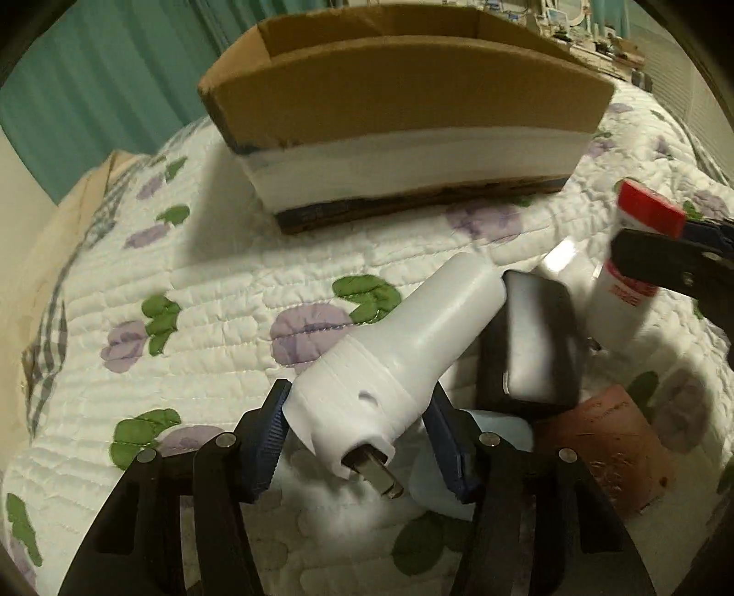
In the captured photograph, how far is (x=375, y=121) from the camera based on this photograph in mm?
101

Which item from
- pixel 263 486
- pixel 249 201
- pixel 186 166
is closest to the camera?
pixel 263 486

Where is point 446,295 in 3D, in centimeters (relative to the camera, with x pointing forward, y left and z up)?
(10.3, -3.4, 0.7)

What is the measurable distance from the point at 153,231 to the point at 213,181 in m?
0.069

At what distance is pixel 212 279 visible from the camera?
0.511ft

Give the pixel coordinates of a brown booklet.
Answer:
(610, 449)

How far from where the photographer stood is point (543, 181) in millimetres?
146

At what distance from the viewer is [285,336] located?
0.141m

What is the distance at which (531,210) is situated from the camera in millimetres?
149

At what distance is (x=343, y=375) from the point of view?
0.088m

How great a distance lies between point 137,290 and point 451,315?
0.634 ft

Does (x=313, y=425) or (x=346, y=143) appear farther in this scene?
(x=346, y=143)

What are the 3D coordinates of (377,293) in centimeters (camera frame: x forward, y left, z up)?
(14.5, -1.1, 1.0)

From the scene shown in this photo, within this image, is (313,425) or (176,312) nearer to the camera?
(313,425)

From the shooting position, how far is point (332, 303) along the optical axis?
145mm

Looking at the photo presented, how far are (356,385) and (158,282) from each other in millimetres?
155

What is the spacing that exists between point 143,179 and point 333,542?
0.398 meters

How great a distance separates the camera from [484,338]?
5.10 inches
